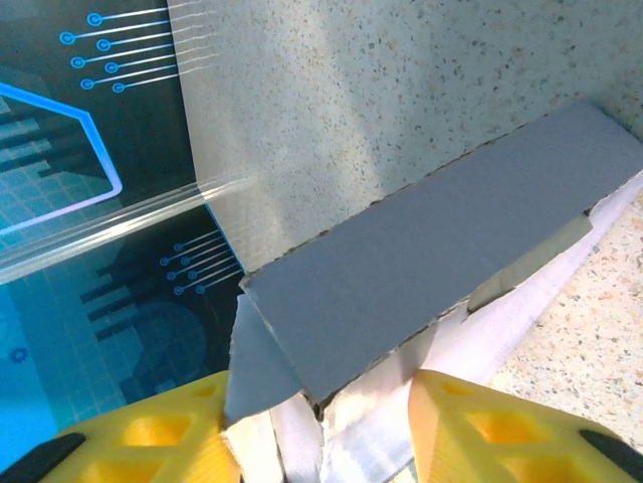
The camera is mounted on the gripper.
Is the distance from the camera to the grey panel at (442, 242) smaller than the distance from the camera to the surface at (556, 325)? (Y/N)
Y
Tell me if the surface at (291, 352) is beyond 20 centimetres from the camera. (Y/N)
N
